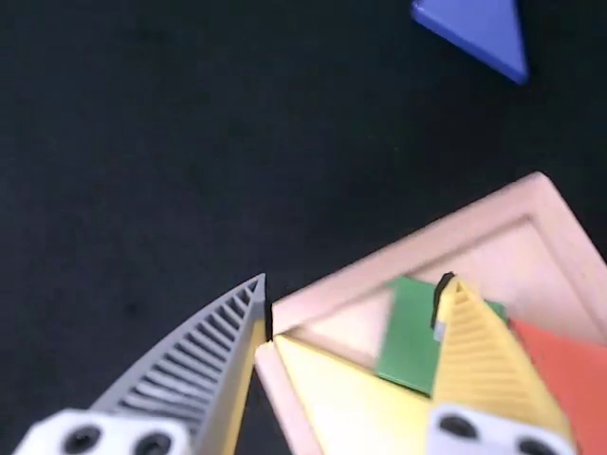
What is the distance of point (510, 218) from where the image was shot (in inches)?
5.93

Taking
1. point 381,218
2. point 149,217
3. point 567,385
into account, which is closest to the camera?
point 567,385

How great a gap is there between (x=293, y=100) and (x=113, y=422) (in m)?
0.140

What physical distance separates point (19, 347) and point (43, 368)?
1.7 cm

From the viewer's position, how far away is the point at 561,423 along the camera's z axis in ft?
0.250

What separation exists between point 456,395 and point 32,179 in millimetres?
210

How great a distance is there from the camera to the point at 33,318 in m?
0.198

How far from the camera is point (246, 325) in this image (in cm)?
10.6

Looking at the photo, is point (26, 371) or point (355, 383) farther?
point (26, 371)

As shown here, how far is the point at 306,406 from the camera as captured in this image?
0.158 m

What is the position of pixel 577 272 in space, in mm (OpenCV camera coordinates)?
(94, 17, 143)

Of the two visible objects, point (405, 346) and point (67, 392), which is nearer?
point (405, 346)

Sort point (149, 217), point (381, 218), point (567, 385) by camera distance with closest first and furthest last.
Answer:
point (567, 385) < point (381, 218) < point (149, 217)

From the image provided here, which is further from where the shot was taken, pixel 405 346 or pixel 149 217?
pixel 149 217

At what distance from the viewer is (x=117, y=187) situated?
0.651ft

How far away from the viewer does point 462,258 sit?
154 millimetres

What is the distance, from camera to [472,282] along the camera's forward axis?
15.2 centimetres

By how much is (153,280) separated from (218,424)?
0.366 ft

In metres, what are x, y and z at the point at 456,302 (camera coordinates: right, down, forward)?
(0.043, 0.021, 0.113)

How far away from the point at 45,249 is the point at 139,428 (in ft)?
0.528

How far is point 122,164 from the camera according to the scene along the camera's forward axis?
0.654ft

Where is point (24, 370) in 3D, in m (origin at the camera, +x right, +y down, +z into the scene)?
(-0.121, 0.067, 0.194)

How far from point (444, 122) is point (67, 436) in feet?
0.496
